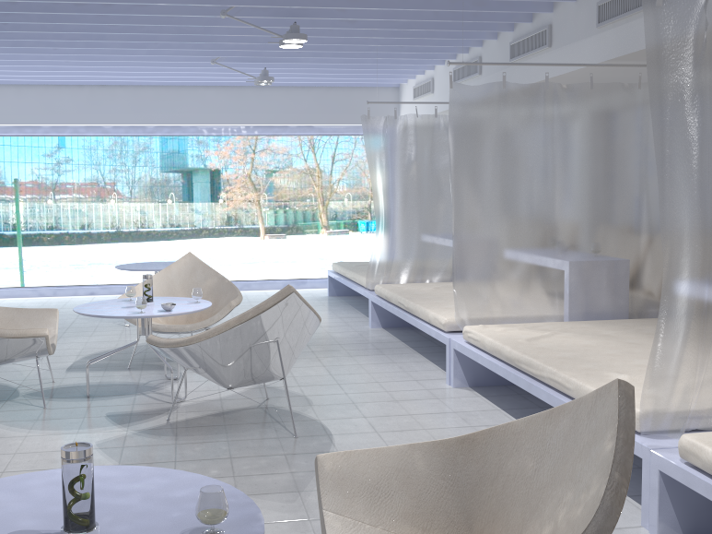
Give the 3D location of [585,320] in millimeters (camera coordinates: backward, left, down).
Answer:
(-5236, -1441, 336)

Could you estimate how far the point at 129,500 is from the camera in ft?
5.96

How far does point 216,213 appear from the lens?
11.4m

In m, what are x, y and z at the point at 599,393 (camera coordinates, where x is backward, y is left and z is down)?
(-2.05, -0.60, 0.31)

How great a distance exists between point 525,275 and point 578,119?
3.33 ft

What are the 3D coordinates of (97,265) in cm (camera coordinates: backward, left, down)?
(-1113, 358, -2)

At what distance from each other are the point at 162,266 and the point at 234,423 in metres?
3.50

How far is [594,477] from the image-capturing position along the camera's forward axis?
1862 millimetres

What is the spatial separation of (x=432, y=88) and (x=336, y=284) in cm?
244

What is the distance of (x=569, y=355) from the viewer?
406 cm

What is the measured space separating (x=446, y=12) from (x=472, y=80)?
4.95 ft

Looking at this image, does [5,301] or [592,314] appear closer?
[592,314]

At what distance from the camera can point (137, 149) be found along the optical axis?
11.1 m

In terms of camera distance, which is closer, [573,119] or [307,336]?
[307,336]

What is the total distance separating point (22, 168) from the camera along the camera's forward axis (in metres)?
10.8

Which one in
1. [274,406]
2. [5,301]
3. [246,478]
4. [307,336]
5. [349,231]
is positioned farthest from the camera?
[349,231]

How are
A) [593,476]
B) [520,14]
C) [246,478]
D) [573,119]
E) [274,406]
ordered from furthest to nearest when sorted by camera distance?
[520,14]
[573,119]
[274,406]
[246,478]
[593,476]

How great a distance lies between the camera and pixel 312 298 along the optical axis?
9.21 meters

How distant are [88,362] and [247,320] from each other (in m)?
1.47

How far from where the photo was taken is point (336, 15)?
19.3 ft

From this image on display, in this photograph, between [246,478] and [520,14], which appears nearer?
[246,478]

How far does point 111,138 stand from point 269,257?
2729 millimetres

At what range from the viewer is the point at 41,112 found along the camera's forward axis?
9147 millimetres
